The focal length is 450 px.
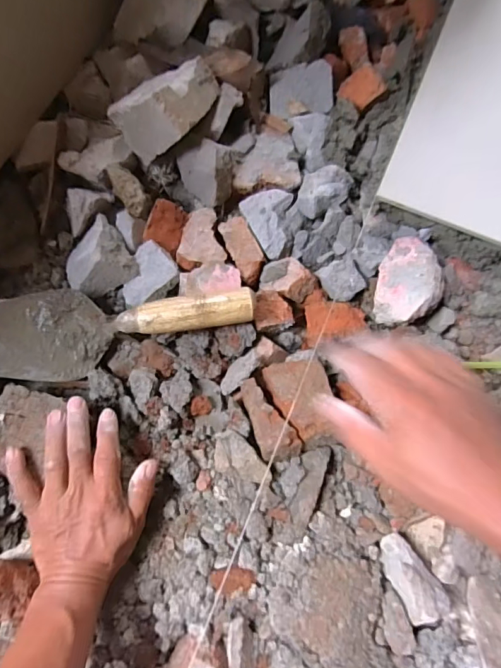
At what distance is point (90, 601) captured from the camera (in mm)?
359

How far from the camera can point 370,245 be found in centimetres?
50.2

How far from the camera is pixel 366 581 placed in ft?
1.32

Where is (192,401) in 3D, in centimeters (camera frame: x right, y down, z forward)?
(-5.6, 6.5, 43.6)

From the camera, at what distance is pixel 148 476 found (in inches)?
15.75

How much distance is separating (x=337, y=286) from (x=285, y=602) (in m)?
0.30

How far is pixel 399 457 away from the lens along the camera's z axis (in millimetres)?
271

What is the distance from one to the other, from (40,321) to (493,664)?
51.8 centimetres

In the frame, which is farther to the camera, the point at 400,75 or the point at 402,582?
the point at 400,75

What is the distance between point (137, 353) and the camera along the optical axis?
0.47 metres

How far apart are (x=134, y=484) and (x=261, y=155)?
38.0cm

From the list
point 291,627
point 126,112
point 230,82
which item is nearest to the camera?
point 291,627

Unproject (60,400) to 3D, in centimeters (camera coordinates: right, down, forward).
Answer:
(-17.4, 6.1, 41.0)

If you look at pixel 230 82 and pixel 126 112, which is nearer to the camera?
pixel 126 112

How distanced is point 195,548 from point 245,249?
0.30 m

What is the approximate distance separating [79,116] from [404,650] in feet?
2.13

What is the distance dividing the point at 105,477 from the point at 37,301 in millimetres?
185

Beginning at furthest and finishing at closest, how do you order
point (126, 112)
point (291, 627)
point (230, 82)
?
point (230, 82), point (126, 112), point (291, 627)

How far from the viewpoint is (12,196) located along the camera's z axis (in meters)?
0.50

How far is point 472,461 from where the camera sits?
0.25m

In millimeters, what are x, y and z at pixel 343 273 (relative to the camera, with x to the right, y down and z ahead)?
(100, -65, 484)

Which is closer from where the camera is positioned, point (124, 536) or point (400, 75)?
point (124, 536)

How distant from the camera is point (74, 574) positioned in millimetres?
368
